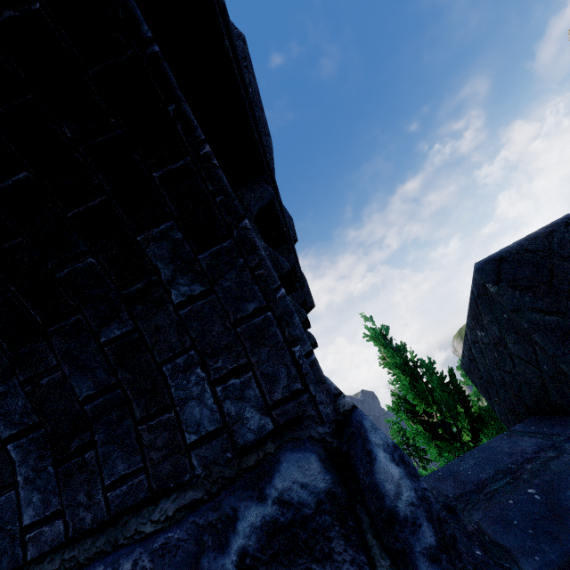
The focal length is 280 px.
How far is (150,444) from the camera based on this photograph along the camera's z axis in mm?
1090

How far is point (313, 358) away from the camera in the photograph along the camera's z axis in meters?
1.12

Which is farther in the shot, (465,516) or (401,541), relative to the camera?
(465,516)

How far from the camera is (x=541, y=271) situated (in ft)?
5.72

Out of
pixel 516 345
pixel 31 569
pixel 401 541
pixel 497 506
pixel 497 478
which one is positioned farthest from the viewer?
pixel 516 345

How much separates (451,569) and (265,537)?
22.2 inches

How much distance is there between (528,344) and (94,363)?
2.30 meters

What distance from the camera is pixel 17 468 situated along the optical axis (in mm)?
1124

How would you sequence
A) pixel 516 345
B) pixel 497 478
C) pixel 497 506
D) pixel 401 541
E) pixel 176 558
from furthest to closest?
pixel 516 345
pixel 497 478
pixel 497 506
pixel 176 558
pixel 401 541

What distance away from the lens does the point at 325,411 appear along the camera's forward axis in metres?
1.05

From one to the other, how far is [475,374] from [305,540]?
2.25 meters

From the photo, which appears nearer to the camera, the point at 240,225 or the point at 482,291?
the point at 240,225

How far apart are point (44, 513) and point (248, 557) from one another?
80 centimetres

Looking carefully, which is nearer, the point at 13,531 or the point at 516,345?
the point at 13,531

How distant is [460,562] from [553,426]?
1291 mm

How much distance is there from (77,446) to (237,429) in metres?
0.65

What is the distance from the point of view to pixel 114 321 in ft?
3.76

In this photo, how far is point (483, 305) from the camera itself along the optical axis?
6.35 ft

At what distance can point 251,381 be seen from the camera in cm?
111

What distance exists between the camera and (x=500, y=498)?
125cm

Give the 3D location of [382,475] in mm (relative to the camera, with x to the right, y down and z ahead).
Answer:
(326, 637, 954)

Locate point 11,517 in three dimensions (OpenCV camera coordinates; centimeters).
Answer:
(-103, 88, 108)

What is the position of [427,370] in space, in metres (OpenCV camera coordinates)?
(3.62, 2.19, 7.27)
